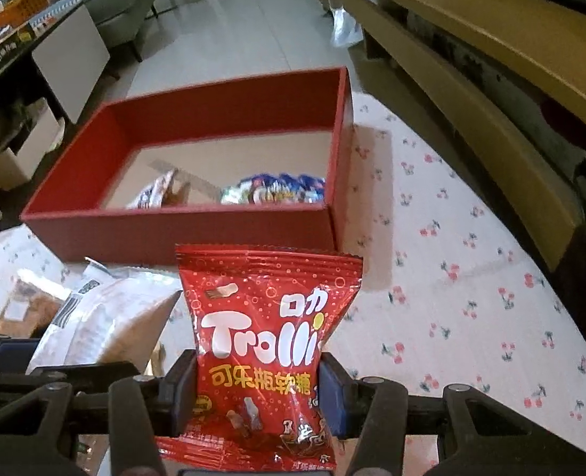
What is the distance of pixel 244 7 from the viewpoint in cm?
178.9

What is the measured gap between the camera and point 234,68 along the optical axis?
1243 millimetres

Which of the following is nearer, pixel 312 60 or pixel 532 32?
pixel 532 32

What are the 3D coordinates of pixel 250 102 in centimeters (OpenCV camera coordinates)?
(-4.2, -14.1, 39.5)

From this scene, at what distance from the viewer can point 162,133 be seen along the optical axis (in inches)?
17.36

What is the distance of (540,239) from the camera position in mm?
274

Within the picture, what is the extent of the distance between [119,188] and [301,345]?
350 mm

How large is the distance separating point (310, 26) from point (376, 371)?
1.465 metres

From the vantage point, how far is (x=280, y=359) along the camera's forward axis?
5.40 inches

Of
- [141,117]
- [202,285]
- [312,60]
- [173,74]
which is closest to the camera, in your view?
[202,285]

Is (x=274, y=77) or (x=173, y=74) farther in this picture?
(x=173, y=74)

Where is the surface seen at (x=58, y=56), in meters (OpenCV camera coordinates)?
(-0.692, -0.574, 0.965)

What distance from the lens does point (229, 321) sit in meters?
0.145

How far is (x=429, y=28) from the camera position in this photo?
1.427 feet

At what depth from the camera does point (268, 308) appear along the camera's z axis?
147 mm

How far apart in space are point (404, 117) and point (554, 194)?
17.79 inches

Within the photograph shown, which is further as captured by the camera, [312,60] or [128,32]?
[128,32]

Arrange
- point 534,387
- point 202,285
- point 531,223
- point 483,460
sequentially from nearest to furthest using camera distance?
point 483,460
point 202,285
point 534,387
point 531,223

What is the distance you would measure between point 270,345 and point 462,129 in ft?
1.114

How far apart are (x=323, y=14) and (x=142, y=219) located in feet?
5.069

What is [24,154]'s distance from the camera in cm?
77.4

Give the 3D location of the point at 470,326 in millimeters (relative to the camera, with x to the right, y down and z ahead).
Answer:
(121, 57, 244)

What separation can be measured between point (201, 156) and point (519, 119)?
0.328m
